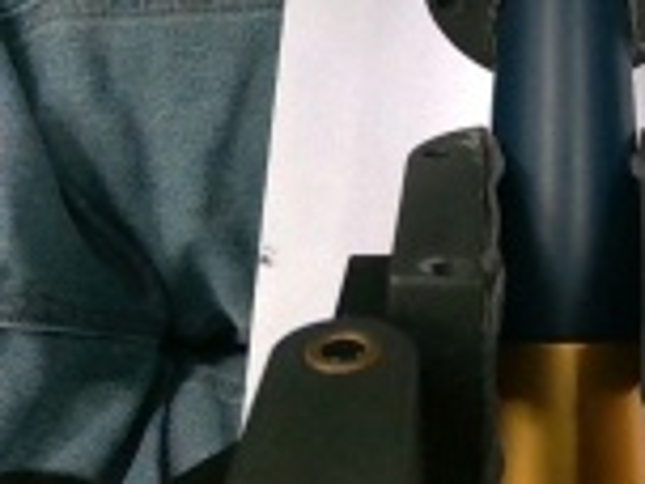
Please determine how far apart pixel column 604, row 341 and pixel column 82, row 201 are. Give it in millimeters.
approximately 254 mm
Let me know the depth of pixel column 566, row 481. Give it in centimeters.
approximately 7.8 cm
